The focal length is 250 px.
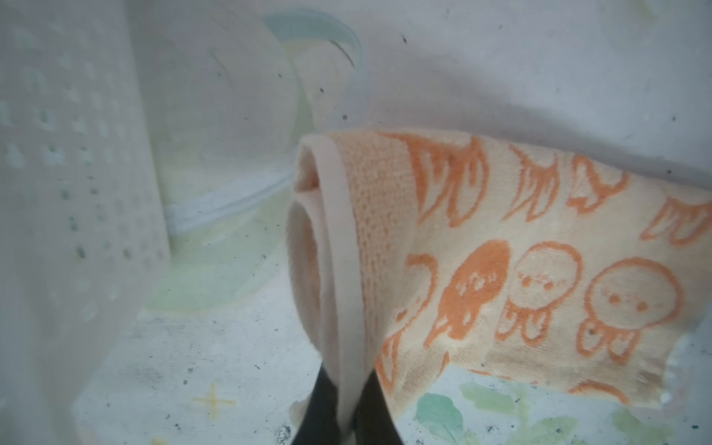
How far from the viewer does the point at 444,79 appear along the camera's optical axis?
5.64 inches

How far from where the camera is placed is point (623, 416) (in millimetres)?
188

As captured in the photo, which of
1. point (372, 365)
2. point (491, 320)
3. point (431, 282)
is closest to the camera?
point (372, 365)

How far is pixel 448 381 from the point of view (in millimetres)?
184

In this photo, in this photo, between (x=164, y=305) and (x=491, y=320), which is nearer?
(x=491, y=320)

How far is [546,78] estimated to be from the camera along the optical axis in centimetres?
14.2

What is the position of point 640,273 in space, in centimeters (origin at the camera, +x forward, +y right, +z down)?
(14.9, 17.4, 3.3)

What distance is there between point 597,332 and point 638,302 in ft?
0.093

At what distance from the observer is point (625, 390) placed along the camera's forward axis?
0.165 metres

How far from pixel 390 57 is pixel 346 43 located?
0.026 m

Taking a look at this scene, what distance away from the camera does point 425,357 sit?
14.6cm

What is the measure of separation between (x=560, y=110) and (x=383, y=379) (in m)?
0.176

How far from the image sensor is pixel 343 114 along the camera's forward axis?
148 millimetres

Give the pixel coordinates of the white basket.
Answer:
(69,184)

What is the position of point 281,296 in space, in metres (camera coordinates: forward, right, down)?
(0.173, -0.046, 0.053)

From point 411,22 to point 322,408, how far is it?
16.8 cm

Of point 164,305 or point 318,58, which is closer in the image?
point 318,58

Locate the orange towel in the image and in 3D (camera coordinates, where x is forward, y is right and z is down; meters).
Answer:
[520,277], at (0.148, 0.103, 0.035)

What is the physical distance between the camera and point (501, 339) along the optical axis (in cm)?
15.5
